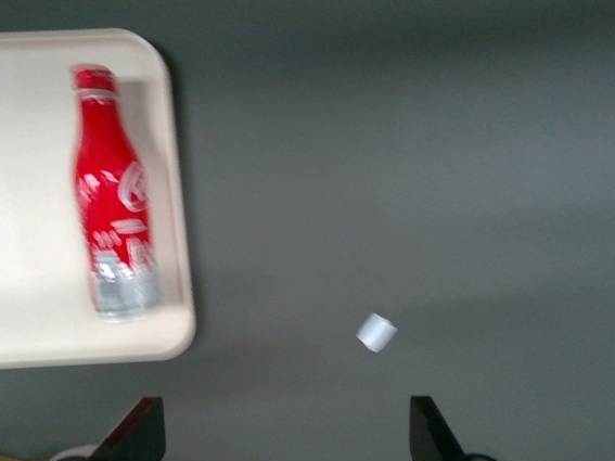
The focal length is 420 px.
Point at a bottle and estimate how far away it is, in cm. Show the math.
Position in the image: (115, 196)
Edges: (95, 67), (126, 315)
Apparent size = √((126 − 95)² + (315 − 67)²) = 250 px
True size ≈ 19.6 cm
Depth = focal length × true size ÷ apparent size = 420 × 19.6 ÷ 250 = 32.9 cm
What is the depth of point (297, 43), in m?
0.34
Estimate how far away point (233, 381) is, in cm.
38.5
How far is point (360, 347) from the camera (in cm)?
38.5
